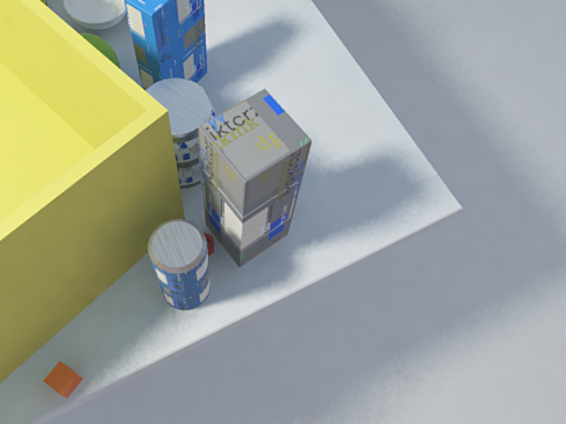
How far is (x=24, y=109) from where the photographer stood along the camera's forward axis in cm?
69.7

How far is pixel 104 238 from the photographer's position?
52.5cm

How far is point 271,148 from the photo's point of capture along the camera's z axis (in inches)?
18.39

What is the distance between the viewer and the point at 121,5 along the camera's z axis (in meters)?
0.77

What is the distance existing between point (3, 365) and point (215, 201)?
0.26 meters

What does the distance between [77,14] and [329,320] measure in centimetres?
97.6

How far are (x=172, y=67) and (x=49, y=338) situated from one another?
33.8cm

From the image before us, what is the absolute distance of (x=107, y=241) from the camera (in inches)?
20.99

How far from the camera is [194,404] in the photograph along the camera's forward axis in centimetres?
133.1

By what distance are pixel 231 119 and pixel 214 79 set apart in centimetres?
29.4

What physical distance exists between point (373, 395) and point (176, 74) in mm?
1005

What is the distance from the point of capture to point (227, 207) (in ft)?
1.75

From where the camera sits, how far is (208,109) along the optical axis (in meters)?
0.59

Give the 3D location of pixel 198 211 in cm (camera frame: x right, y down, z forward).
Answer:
(-10.1, -0.1, 66.2)

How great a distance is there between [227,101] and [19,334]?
38.4cm

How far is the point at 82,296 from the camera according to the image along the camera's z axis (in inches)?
22.58

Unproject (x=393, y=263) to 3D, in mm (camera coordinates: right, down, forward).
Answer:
(305, 143, 1538)

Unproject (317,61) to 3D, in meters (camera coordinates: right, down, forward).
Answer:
(0.049, -0.212, 0.779)
